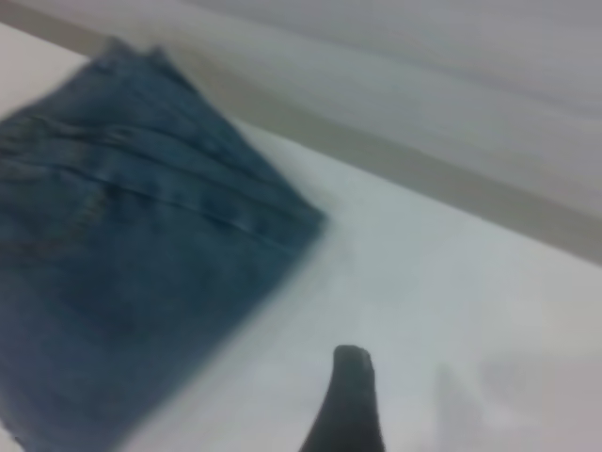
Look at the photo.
Input: Give the depth of the spot at <356, 108> relative to the camera. I need it in centimeters. Leave out the unit.
Output: 47.5
Input: The spot at <254, 172> vs the spot at <562, 405>, which is nearer the lens?
Output: spot at <562, 405>
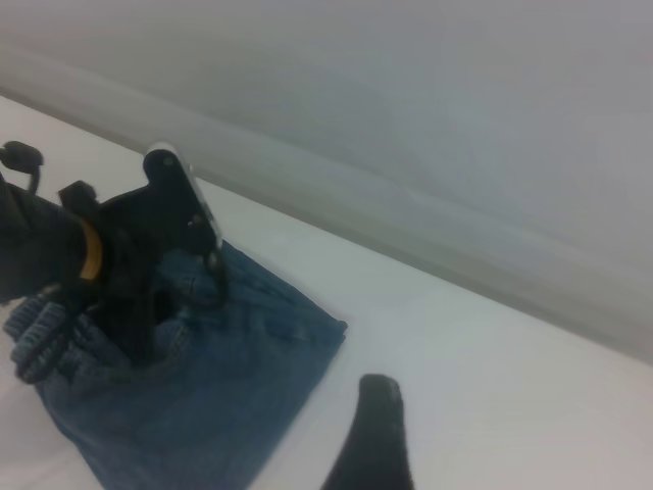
Input: Give the depth of the pants located at <205, 409> relative to the camera. I need it in centimeters. Leave out the unit.
Output: 57.4
Input: The spot at <456, 394> vs the spot at <103, 83>, which is nearer the lens?
Output: spot at <456, 394>
